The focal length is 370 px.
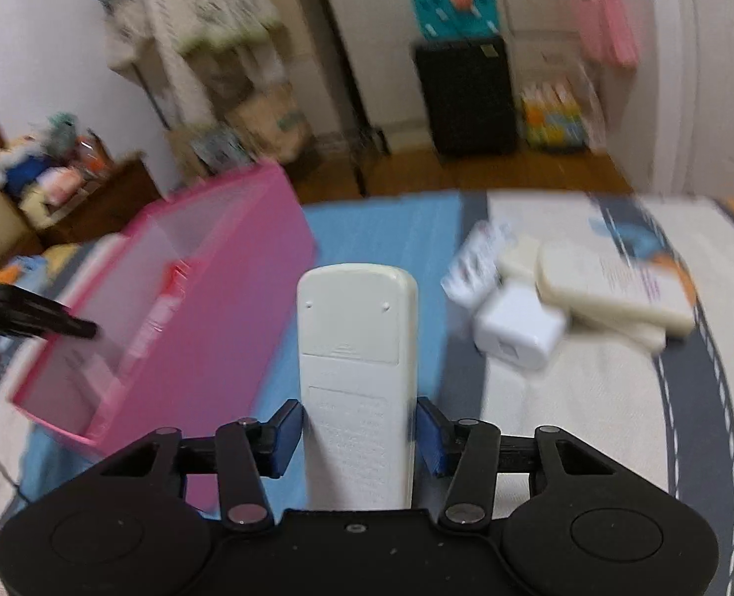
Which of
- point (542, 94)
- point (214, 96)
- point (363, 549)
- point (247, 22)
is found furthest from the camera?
point (214, 96)

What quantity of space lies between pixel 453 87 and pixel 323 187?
67.7 cm

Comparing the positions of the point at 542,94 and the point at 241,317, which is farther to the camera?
the point at 542,94

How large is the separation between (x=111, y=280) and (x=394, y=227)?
1.036 ft

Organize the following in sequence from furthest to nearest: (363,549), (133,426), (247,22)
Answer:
1. (247,22)
2. (133,426)
3. (363,549)

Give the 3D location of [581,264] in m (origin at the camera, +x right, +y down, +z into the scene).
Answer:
(0.144, -0.024, 0.219)

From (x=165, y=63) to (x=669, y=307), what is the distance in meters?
1.459

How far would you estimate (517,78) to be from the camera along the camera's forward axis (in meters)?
1.276

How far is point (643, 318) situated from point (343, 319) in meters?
0.208

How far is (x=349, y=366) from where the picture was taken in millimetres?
125

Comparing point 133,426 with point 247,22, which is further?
point 247,22

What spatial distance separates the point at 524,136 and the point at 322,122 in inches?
36.70

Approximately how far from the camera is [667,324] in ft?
0.618

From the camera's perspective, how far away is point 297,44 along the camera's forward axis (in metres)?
1.364

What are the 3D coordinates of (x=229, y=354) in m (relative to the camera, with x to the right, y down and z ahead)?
(-0.091, 0.037, 0.232)

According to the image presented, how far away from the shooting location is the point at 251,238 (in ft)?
0.879

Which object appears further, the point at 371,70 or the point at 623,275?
the point at 371,70

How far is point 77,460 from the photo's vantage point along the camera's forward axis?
0.258m

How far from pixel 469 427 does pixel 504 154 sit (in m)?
1.543

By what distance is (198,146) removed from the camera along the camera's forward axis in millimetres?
1426

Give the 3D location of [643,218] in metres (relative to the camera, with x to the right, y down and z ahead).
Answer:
(0.280, -0.086, 0.293)

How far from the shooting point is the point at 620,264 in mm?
214

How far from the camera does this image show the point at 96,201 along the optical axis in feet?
3.082
